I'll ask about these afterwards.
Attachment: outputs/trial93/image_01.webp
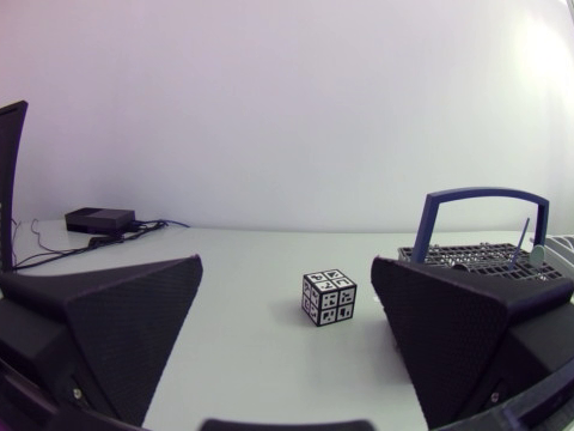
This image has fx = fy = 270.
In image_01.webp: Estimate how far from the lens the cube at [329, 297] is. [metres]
approx. 0.365 m
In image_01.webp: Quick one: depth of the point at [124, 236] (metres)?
approx. 0.688 m
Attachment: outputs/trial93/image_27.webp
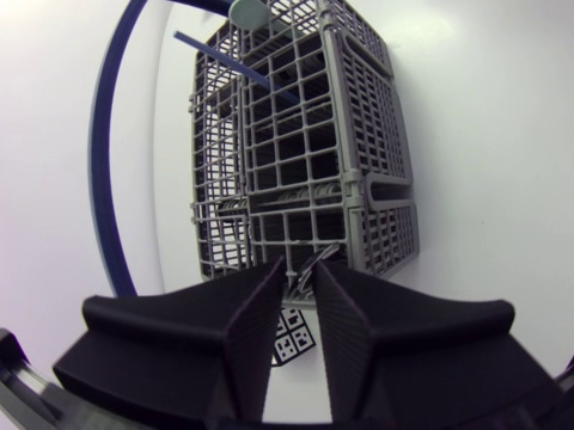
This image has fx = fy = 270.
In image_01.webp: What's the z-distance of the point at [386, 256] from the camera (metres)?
approx. 0.622 m
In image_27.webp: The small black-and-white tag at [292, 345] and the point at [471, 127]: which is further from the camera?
the small black-and-white tag at [292, 345]
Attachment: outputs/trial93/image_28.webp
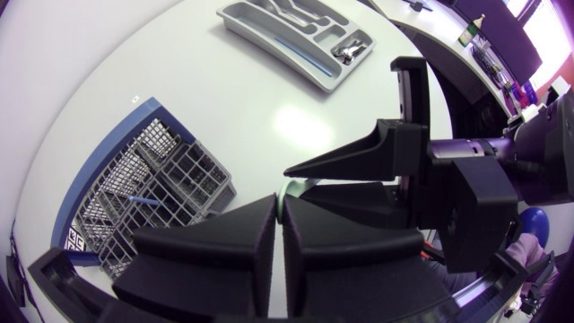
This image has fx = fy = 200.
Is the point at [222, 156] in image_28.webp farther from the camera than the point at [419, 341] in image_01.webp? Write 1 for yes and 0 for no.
1
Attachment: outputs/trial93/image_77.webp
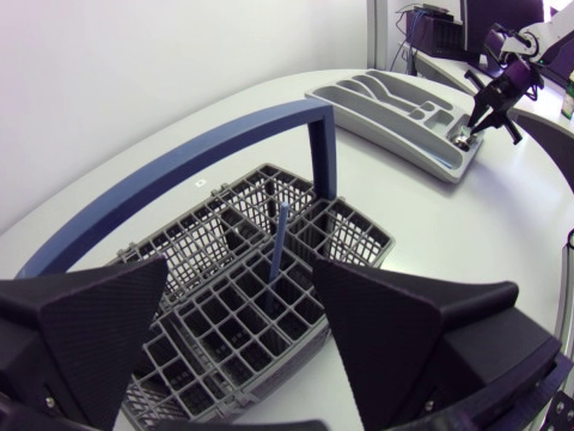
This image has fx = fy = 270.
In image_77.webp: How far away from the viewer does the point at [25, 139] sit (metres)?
approx. 0.345 m
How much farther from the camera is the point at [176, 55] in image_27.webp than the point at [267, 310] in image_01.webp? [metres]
0.117 m
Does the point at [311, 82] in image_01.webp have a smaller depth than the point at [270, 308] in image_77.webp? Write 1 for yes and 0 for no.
0
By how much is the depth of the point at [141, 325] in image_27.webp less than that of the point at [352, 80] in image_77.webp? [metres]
0.551 m
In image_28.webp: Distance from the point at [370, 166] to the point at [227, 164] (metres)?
approx. 0.275 m
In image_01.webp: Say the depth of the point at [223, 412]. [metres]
approx. 0.218 m
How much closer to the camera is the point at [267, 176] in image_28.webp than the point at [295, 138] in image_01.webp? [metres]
0.410 m
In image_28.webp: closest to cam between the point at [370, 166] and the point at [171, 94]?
the point at [370, 166]
